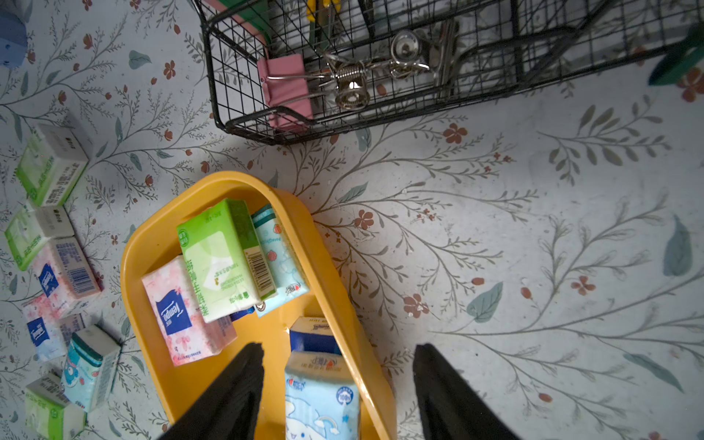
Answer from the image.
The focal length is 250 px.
Question: Please estimate how far the spot at column 407, row 349 lies from the spot at column 435, row 296.
1) 0.050m 2) 0.029m 3) 0.017m
Answer: 1) 0.050m

Question: Camera-to-spot at column 619, row 118 range?
1) 0.159m 2) 0.270m 3) 0.459m
Answer: 1) 0.159m

Question: Compute the depth of the spot at column 238, row 269 in camera coordinates.
1) 0.175m 2) 0.346m 3) 0.683m
Answer: 1) 0.175m

Question: How far does the spot at column 316, row 425 lie from the point of view of this shot?
1) 0.247m 2) 0.110m 3) 0.165m
Answer: 3) 0.165m

Question: the spot at column 352, row 235 further than 0.44m from cam
1) Yes 2) No
Answer: 2) No

Question: Please give distance of the spot at column 238, row 269 from the spot at column 619, row 118.
1) 0.553m 2) 0.269m
Answer: 2) 0.269m

Question: Calculate the distance from the spot at column 450, row 118 to the spot at column 352, row 235.
1) 0.077m 2) 0.173m 3) 0.116m
Answer: 3) 0.116m

Question: What's the z-distance of the spot at column 435, row 296 from the camera?
1) 0.332m 2) 0.199m
Answer: 2) 0.199m

